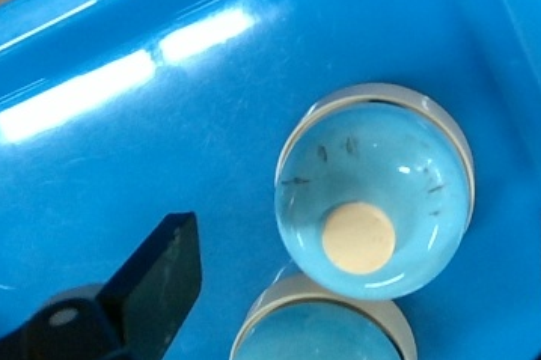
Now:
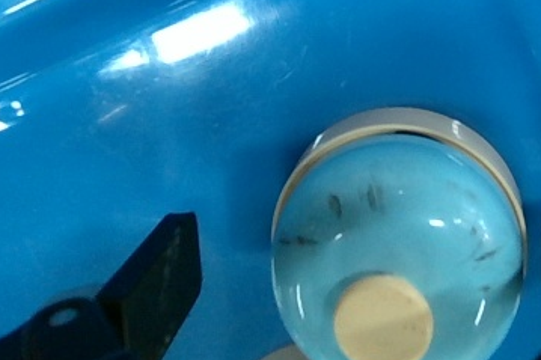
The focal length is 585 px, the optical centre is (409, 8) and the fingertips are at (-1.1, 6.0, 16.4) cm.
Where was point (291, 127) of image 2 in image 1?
[290, 99]
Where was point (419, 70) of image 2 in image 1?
[389, 53]
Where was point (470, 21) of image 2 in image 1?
[428, 15]
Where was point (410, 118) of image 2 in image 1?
[381, 90]
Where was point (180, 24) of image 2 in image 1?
[194, 25]
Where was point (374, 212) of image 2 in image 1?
[351, 157]
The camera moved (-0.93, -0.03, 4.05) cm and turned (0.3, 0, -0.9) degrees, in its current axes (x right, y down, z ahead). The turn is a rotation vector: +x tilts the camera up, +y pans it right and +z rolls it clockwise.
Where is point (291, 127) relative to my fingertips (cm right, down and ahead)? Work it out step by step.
Same point in image 1: (290, 99)
Lens distortion: small
Without the rotation = (290, 99) rotated by (-0.3, 0, 0.9) degrees = (288, 100)
Disparity in y = 100 - 127 = -27 px
Pixels from centre = 100 - 8 = 92 px
Depth = (focal length × move down - pixels from centre × move ahead) / disparity = (585 × (-0.03) - 92 × 4.05) / (-27) = (-17.55 - 372.6) / (-27) = -390.15 / (-27) = 14.4 cm
Right of the camera = (x - centre x) × depth / focal length = (291 - 409) × 14.4 / 585 = -2.9 cm
Down from the camera = (y - centre y) × depth / focal length = (127 - 8) × 14.4 / 585 = 2.9 cm
From the fingertips = (right, down, depth) - fingertips = (-2.9, 2.9, 14.4) - (-1.1, 6.0, 16.4) = (-1.8, -3.1, -2.0) cm
Between the fingers? no
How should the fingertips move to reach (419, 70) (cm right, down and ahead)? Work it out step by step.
Same point in image 1: (389, 53)
Lens distortion: small
Without the rotation = (389, 53) rotated by (-0.3, 0, 0.9) degrees = (388, 56)
Disparity in x = 388 - 419 = -31 px
Pixels from centre = 388 - 409 = -21 px
Depth = (focal length × move right - pixels from centre × move ahead) / disparity = (585 × (-0.93) - (-21) × 4.05) / (-31) = (-544.05 - (-85.05)) / (-31) = -459 / (-31) = 14.8 cm
Right of the camera = (x - centre x) × depth / focal length = (419 - 409) × 14.8 / 585 = 0.3 cm
Down from the camera = (y - centre y) × depth / focal length = (70 - 8) × 14.8 / 585 = 1.6 cm
From the fingertips = (right, down, depth) - fingertips = (0.3, 1.6, 14.8) - (-1.1, 6.0, 16.4) = (1.4, -4.4, -1.6) cm
Between the fingers? no
